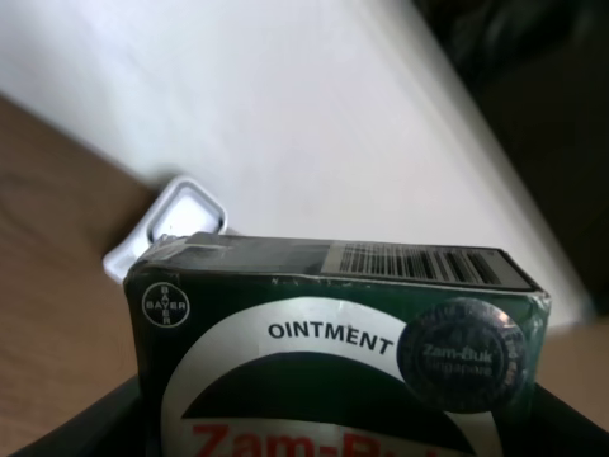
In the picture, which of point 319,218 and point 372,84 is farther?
point 319,218

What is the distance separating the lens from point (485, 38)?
388 millimetres

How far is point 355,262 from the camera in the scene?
0.237 ft

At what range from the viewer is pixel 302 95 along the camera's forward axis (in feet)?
1.403

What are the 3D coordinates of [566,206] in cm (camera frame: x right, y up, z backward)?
(38.1, 3.2, -57.8)

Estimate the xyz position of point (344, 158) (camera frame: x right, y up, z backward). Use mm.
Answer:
(49, 85, -499)

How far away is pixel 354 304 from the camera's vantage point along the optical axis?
6.4 cm

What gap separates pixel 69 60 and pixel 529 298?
468mm

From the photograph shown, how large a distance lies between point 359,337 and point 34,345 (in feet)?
1.408

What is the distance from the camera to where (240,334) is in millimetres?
68

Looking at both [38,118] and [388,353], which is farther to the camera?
[38,118]

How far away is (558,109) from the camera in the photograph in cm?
45.0

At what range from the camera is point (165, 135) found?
0.482 meters

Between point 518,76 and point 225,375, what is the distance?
46.1 cm

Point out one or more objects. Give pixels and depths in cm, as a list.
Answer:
- barcode (414,264): 7.2 cm
- green ointment box (339,349): 6.6 cm

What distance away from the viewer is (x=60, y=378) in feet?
1.314

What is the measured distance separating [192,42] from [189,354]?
0.378m
